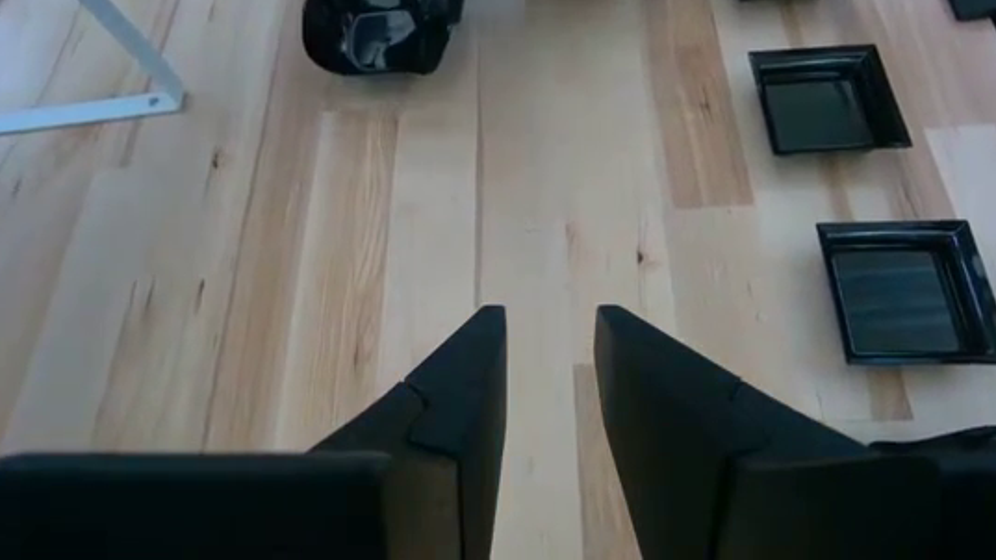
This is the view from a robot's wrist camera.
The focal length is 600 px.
What's the range from the camera to the glossy black mini plate seen at column 913, row 293? Tell me briefly.
25.4 centimetres from the camera.
check: width of the glossy black mini plate seen at column 913, row 293 < 15 centimetres?
yes
